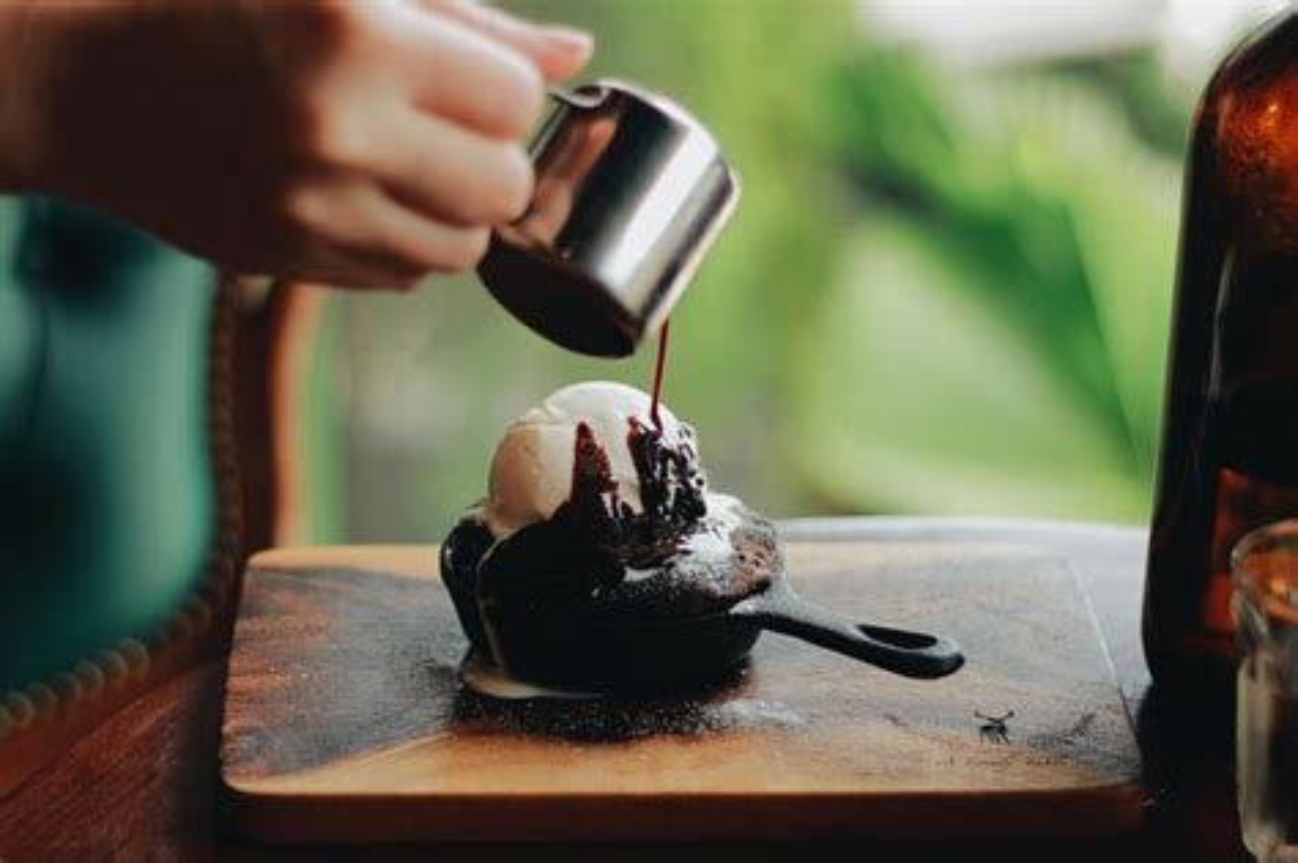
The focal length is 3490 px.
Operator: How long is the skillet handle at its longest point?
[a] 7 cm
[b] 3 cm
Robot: a
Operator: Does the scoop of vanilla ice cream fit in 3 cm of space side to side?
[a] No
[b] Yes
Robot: a
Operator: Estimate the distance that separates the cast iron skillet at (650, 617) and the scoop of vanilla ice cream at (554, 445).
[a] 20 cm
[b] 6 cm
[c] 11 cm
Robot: b
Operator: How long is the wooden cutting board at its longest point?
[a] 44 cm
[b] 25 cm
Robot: b
